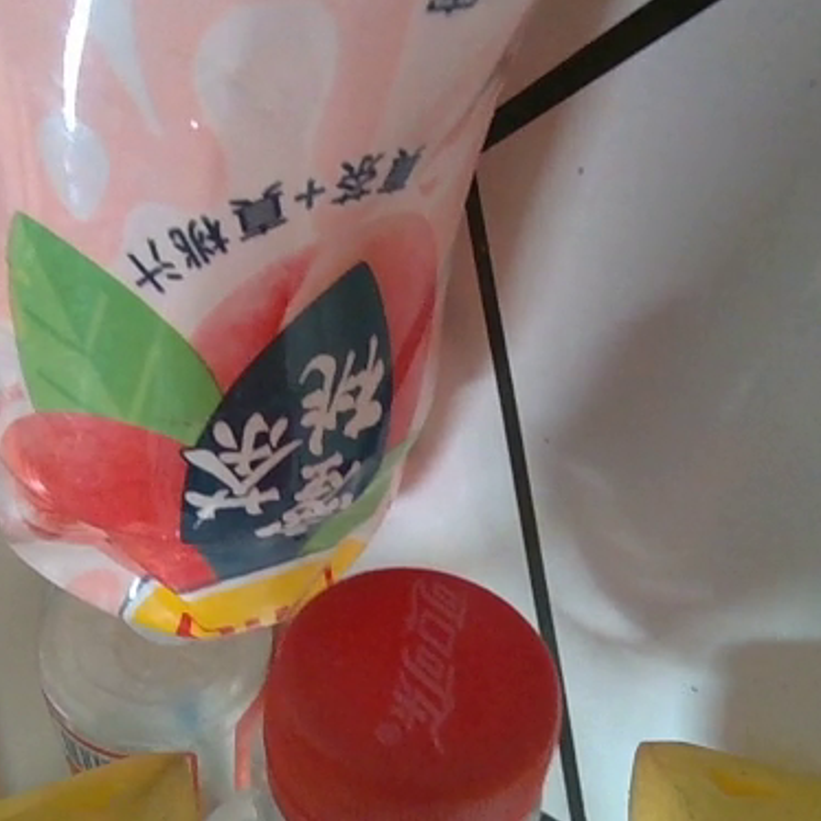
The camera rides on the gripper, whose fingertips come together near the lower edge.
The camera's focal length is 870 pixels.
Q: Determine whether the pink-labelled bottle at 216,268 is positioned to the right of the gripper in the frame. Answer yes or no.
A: No
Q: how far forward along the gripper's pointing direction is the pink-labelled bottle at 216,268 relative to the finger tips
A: Approximately 0.6 cm
